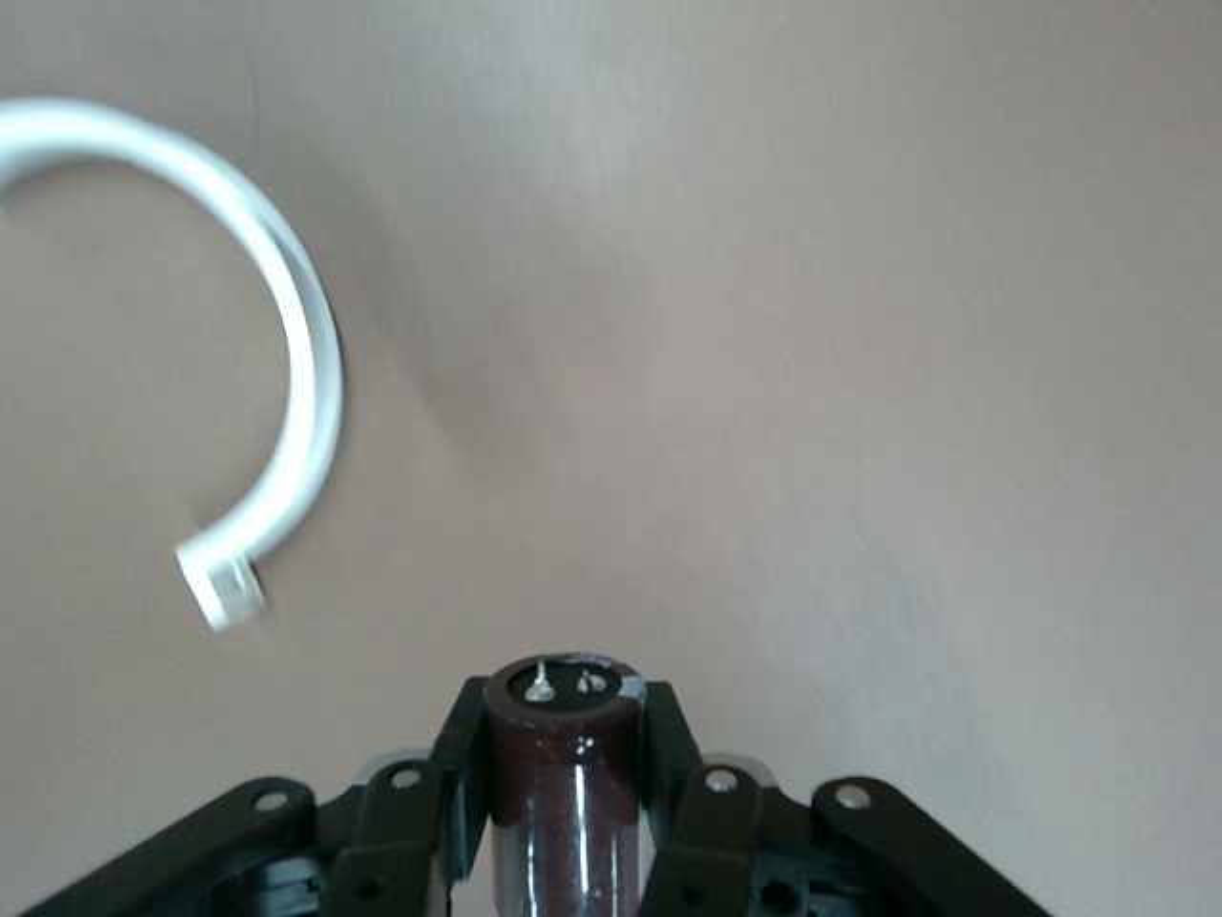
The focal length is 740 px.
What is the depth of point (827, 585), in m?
0.28
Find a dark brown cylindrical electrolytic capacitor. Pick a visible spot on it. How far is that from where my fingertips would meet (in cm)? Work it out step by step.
Where the fingertips would meet: pixel (570, 746), depth ~ 16.4 cm
Dark brown cylindrical electrolytic capacitor: pixel (562, 711), depth ~ 13.4 cm
Forward = object depth - fingertip depth = 13.4 - 16.4 = -3.0 cm
Right of the fingertips ~ 0.0 cm
Down from the fingertips ~ -1.8 cm
Straight-line distance = sqrt(forward**2 + right**2 + down**2) = sqrt((-3.0)**2 + 0.0**2 + (-1.8)**2) = 3.5 cm
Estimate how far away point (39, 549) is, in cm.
29.1
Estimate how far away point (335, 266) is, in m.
0.26
